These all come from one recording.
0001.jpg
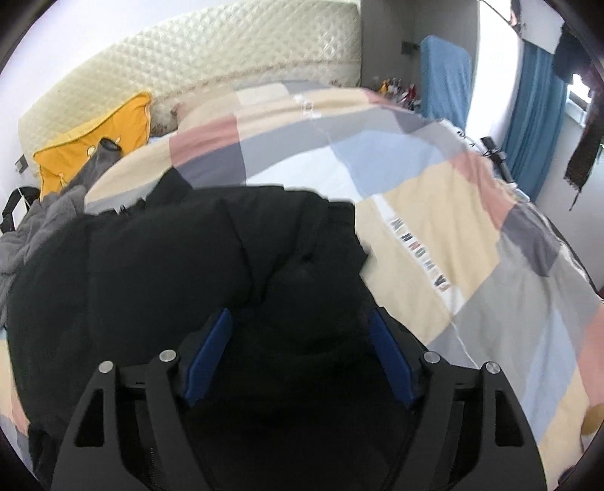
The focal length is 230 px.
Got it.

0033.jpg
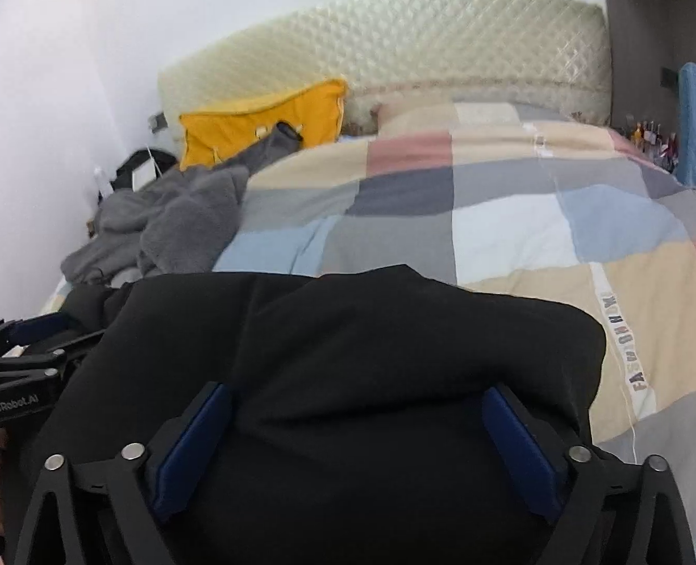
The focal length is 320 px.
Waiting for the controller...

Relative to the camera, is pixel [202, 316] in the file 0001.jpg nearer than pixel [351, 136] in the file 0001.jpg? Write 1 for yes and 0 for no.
1
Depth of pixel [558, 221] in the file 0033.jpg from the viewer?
15.2 inches.
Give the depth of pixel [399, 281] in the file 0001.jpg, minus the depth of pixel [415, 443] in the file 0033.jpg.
6.6 inches.
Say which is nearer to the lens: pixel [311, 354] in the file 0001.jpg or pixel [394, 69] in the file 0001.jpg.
Pixel [311, 354] in the file 0001.jpg.
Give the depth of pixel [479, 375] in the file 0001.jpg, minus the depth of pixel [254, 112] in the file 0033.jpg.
-33.6 inches.
